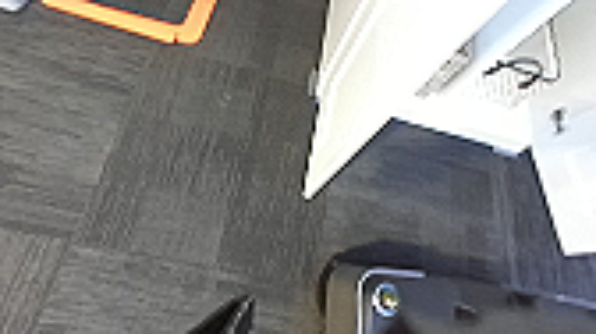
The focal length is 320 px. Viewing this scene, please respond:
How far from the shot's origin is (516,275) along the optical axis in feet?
3.40

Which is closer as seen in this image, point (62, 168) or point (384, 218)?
point (62, 168)

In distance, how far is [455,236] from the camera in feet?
3.37

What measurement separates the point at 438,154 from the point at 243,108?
69.7 cm

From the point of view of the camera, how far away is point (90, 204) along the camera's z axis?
0.79m

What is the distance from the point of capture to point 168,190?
2.791 ft

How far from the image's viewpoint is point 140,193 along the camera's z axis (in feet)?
2.72

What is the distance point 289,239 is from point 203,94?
0.51 m

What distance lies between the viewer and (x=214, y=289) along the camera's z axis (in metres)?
0.80

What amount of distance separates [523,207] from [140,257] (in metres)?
1.26

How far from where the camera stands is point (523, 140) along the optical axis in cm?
112.6

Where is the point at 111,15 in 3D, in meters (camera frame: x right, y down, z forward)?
(-0.564, -0.495, 0.979)

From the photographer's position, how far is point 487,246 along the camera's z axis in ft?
3.43

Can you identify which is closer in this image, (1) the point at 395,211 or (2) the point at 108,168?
(2) the point at 108,168

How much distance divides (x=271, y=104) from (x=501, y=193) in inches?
34.63

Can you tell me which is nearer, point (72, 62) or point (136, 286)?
point (136, 286)

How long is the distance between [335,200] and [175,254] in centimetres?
47.0

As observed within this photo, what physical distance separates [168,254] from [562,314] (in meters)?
0.92

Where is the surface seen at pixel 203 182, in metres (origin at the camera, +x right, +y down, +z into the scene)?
(-0.249, 0.020, 0.881)

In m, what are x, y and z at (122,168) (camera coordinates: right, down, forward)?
(-0.454, -0.019, 0.840)

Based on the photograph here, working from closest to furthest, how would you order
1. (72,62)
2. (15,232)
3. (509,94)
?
(15,232) < (72,62) < (509,94)

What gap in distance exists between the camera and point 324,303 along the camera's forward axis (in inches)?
33.54

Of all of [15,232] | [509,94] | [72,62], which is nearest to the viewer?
[15,232]
